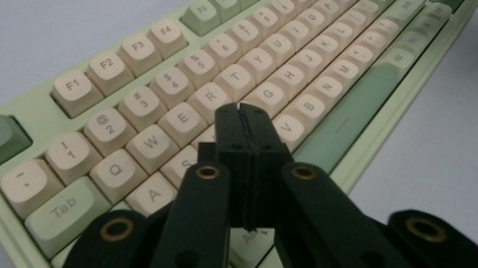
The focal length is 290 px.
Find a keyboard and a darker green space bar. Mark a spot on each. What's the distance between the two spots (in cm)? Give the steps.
Keyboard: pixel (311, 41), depth ≈ 17.7 cm
Darker green space bar: pixel (326, 144), depth ≈ 13.4 cm
Gap across the image ≈ 6.0 cm
Depth gap = 17.7 − 13.4 = 4.3 cm
Straight-line distance = √(gap across the image² + depth gap²) = √(6.0² + 4.3²) = 7.4 cm
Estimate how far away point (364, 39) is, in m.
0.177
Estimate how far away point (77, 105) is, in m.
0.130
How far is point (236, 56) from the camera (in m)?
0.159
